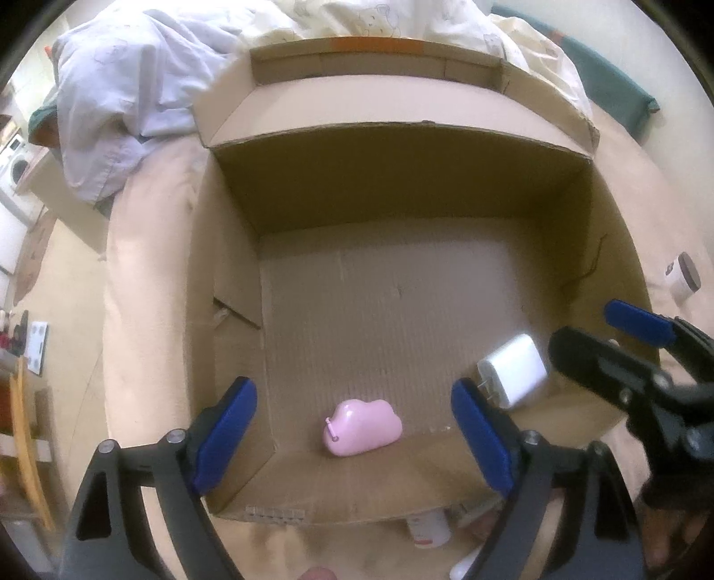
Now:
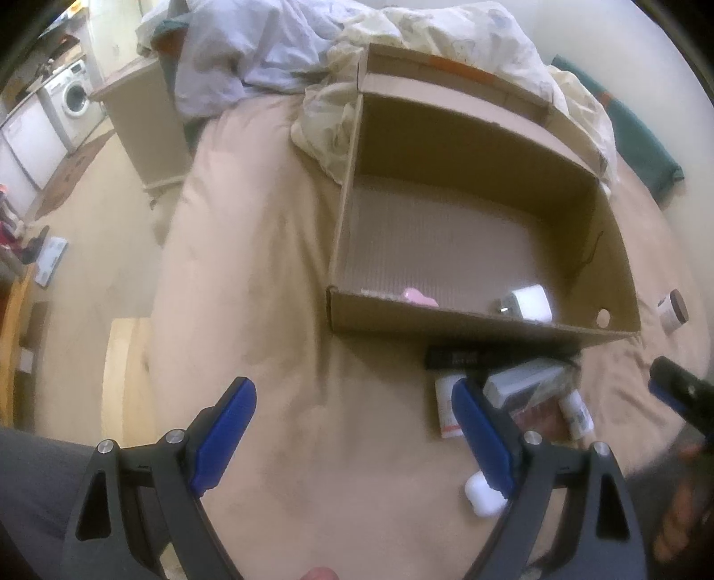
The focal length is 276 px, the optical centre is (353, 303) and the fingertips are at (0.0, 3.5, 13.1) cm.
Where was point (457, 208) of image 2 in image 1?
[402, 245]
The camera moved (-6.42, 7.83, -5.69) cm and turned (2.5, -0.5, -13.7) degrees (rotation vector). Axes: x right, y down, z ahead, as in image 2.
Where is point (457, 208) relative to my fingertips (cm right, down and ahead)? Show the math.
Match in image 1: (402, 245)
Lens distortion: too large to triangulate
Depth ≈ 27.8 cm
Right of the camera ≈ 11.4 cm
Down from the camera ≈ -10.5 cm
From the fingertips = (right, down, depth) − fingertips = (11.4, -10.5, 27.8) − (0.0, 3.5, 13.1) = (11.4, -14.0, 14.7) cm
Between the fingers? no
